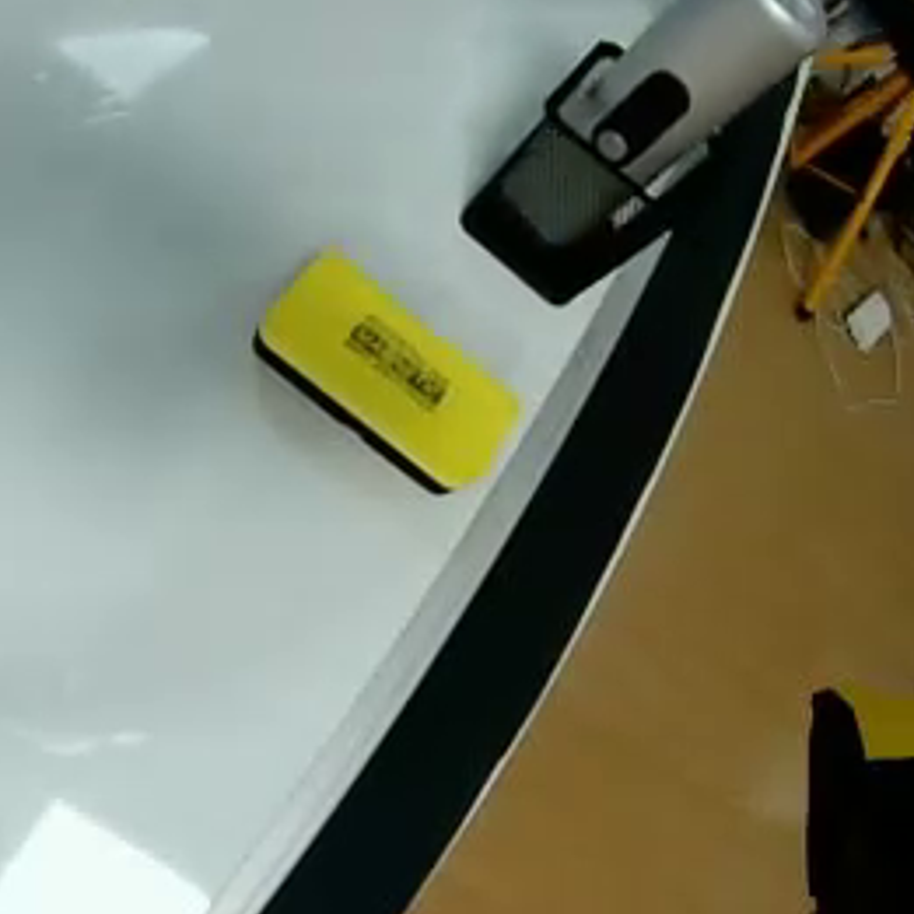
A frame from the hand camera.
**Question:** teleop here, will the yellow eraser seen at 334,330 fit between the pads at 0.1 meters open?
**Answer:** yes

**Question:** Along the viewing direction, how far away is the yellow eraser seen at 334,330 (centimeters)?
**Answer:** It's 29.9 centimeters away.

